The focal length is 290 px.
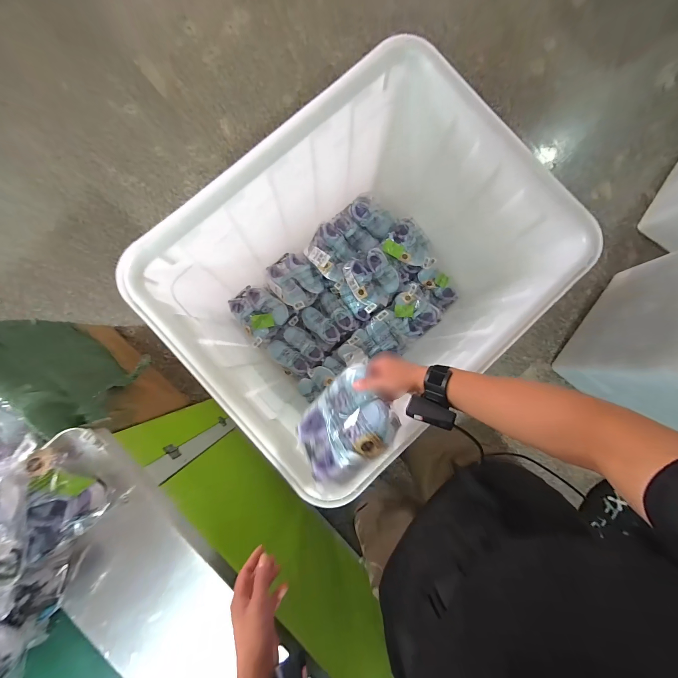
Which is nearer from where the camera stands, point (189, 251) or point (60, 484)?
point (60, 484)

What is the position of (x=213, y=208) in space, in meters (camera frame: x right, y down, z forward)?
(-0.298, -0.309, 0.686)

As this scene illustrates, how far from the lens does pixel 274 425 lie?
69.6 cm

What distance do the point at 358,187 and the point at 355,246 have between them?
8.47 inches

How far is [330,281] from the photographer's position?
1.173m

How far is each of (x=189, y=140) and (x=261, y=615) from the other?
172.9cm

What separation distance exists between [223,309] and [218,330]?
81 millimetres

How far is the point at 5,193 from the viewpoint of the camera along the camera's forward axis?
4.278 feet

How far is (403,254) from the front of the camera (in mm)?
1150

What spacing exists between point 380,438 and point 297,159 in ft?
2.368

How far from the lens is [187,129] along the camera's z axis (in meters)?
1.362

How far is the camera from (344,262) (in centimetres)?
114.7

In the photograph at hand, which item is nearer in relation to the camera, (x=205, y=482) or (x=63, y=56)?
(x=205, y=482)

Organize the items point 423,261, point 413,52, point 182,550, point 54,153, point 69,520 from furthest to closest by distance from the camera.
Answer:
point 54,153, point 423,261, point 413,52, point 182,550, point 69,520

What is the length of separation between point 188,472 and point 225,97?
1632 mm

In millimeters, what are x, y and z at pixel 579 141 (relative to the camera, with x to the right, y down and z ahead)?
(1135, -929, 1365)

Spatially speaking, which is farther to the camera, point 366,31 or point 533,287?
point 366,31

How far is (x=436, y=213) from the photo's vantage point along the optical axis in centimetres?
109.2

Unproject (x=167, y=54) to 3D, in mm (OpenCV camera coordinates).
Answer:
(-815, -1356, 1379)

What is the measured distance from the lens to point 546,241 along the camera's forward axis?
0.752m

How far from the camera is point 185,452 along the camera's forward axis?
771mm

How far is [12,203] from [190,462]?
59.91 inches

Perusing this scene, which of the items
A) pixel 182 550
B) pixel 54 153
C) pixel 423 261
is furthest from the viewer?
pixel 54 153
